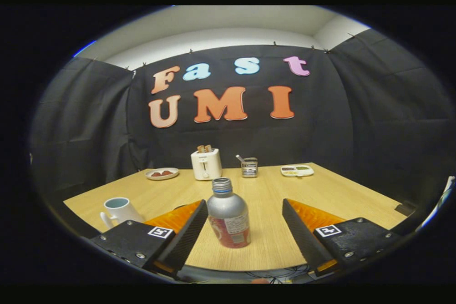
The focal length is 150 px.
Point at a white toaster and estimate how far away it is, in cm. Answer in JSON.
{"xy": [207, 168], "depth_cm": 75.0}
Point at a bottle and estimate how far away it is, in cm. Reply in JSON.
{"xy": [227, 205], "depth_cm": 21.9}
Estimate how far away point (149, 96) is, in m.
1.019
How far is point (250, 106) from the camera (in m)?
0.974
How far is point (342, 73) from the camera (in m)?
0.807
